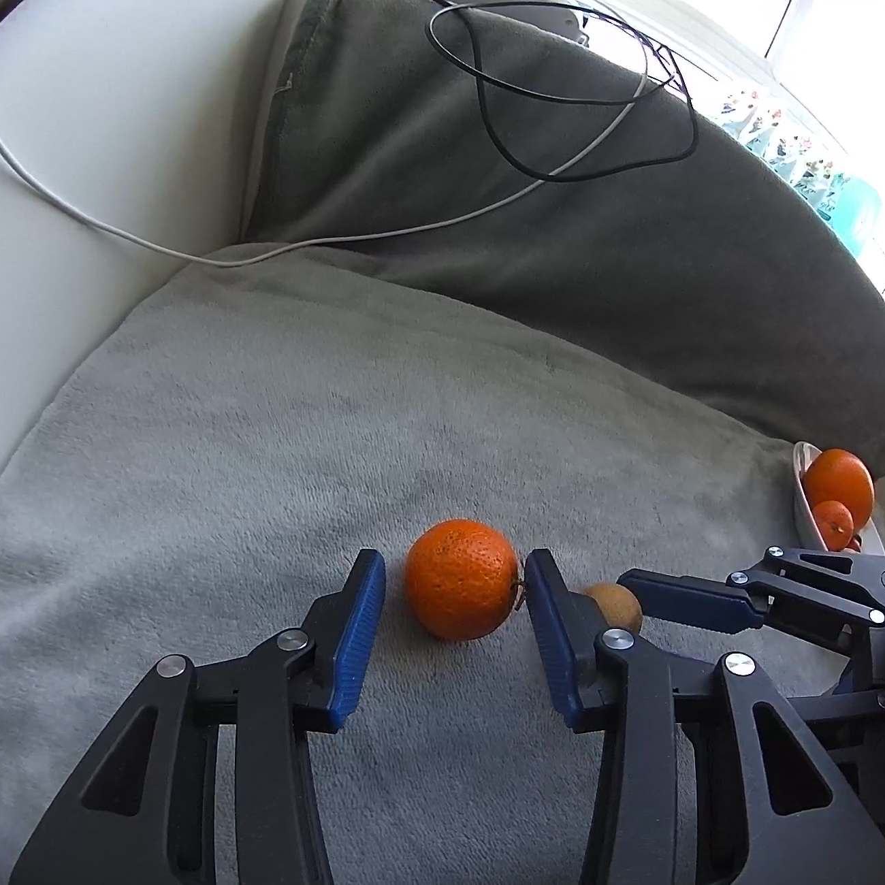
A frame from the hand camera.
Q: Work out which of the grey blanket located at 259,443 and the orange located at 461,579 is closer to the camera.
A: It looks like the orange is nearer.
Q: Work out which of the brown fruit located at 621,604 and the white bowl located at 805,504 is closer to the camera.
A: It looks like the brown fruit is nearer.
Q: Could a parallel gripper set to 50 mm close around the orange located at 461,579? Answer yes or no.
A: Yes.
